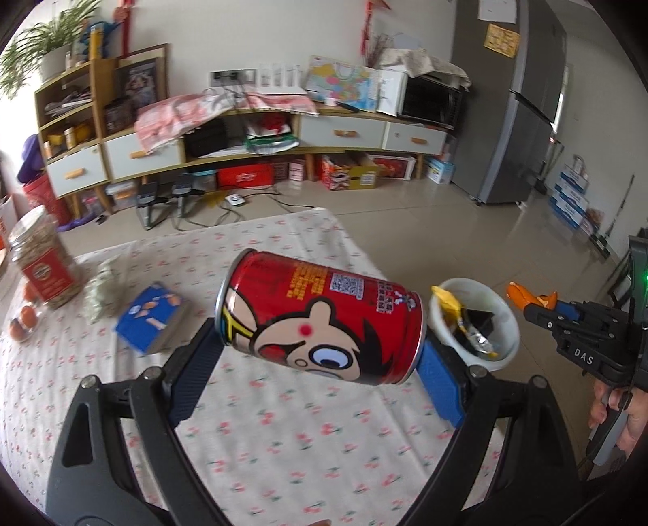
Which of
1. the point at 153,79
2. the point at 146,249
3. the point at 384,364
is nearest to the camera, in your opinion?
the point at 384,364

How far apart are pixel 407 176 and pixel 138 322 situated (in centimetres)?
158.9

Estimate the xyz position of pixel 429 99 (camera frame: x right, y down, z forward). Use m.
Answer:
(0.646, -0.860, 1.077)

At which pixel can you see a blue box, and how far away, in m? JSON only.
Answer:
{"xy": [151, 317], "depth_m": 0.252}

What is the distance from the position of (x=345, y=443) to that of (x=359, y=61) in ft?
5.231

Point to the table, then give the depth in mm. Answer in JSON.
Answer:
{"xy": [283, 436], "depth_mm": 192}

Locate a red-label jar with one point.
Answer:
(40, 263)

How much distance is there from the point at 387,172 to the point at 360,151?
0.211 metres

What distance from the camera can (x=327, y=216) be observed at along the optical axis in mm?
486

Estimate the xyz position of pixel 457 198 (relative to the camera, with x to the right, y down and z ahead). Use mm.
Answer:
(936, -362, 1396)

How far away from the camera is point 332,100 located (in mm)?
1084

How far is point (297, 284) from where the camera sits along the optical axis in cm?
9.9

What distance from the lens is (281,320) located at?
9.3 cm

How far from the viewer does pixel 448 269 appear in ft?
2.885

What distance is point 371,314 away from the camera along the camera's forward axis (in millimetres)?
95

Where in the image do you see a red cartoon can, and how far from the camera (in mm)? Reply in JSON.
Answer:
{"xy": [319, 315], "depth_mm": 94}

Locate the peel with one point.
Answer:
[527,295]

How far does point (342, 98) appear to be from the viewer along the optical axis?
1168 millimetres

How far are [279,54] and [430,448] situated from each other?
151.0 cm

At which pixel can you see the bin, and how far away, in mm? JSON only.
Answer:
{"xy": [506, 348], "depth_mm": 313}

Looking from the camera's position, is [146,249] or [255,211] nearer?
[146,249]

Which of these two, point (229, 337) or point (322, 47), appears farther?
point (322, 47)

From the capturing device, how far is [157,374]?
2.60 inches
